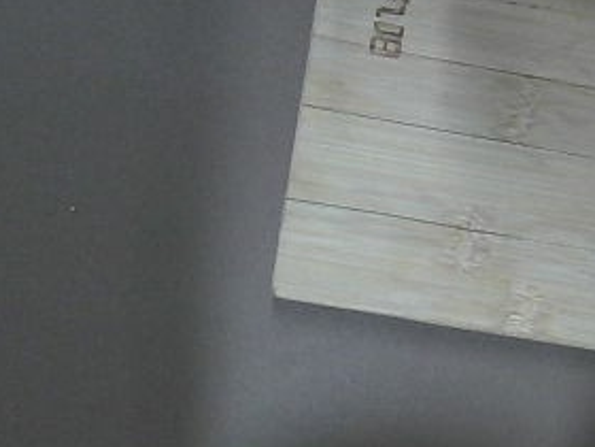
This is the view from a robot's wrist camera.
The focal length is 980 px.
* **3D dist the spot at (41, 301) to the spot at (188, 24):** 4.2 inches
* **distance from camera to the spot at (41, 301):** 13.9 inches
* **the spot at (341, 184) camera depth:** 12.7 inches
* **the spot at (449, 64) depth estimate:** 12.4 inches
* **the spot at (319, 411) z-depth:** 13.8 inches
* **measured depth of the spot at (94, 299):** 13.8 inches
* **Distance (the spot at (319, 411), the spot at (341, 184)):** 3.3 inches
